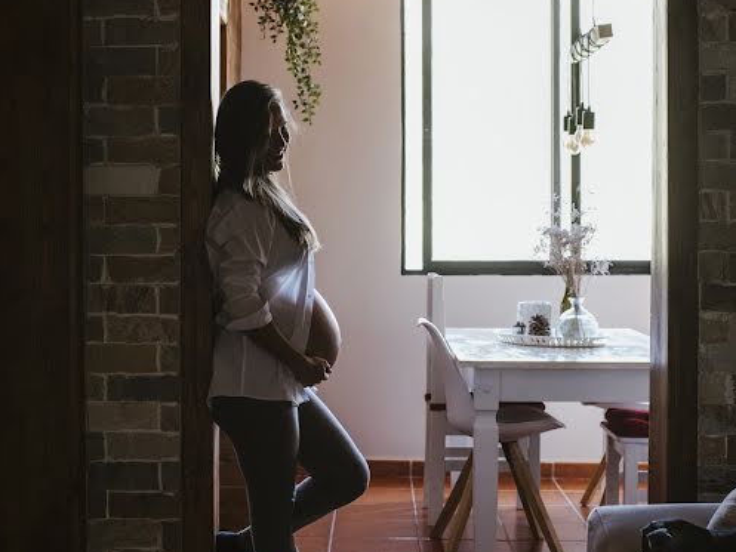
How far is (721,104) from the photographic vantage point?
3.46m

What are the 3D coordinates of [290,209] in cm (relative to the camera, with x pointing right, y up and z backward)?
(-21, 18, -350)

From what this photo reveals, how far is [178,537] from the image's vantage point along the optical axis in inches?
139

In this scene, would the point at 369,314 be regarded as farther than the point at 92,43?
Yes

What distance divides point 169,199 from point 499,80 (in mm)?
3241

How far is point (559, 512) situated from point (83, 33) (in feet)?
10.2

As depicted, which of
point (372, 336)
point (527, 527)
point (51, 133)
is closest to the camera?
point (51, 133)

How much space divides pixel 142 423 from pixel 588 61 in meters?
3.64

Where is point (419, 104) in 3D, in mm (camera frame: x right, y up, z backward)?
(256, 853, -6294)

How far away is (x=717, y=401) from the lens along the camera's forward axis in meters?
3.50

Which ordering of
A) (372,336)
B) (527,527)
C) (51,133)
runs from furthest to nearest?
1. (372,336)
2. (527,527)
3. (51,133)

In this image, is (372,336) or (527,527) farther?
(372,336)

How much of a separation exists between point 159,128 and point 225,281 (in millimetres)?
475

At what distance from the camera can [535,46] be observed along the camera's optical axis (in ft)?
20.9

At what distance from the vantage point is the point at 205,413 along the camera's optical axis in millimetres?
3493

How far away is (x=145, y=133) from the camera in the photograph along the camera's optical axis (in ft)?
11.3

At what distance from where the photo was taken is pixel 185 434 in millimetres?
3503

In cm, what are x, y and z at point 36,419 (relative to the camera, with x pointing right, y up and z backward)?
(-91, -40, -343)

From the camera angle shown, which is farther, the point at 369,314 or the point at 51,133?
the point at 369,314

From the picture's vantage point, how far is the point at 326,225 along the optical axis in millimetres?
6162

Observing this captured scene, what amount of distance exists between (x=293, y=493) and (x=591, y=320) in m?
1.93

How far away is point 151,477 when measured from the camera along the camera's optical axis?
11.5 ft

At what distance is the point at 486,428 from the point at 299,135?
82.5 inches
